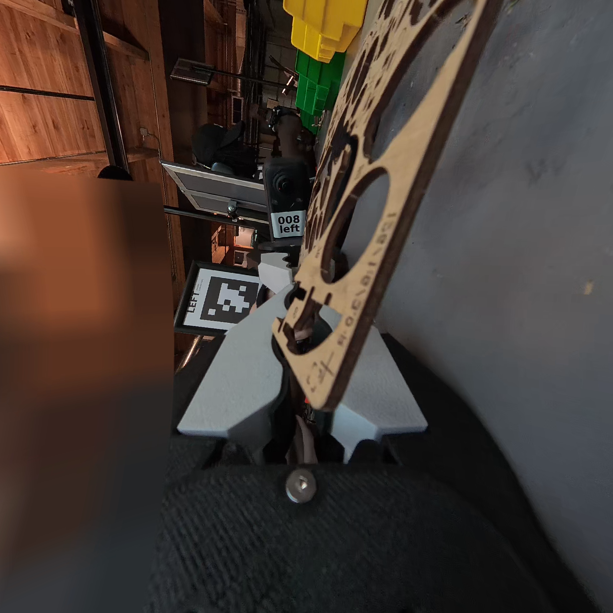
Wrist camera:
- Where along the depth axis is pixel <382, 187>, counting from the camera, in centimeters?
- It's about 17.5 cm away.
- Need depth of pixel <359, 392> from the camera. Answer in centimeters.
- About 7.3 cm from the camera.
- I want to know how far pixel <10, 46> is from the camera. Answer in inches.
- Pixel <10, 46> sits about 90.0 in away.
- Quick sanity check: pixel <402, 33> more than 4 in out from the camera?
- Nope.
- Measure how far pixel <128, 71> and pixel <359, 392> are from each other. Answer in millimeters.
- ~5821 mm
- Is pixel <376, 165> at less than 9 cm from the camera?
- Yep.
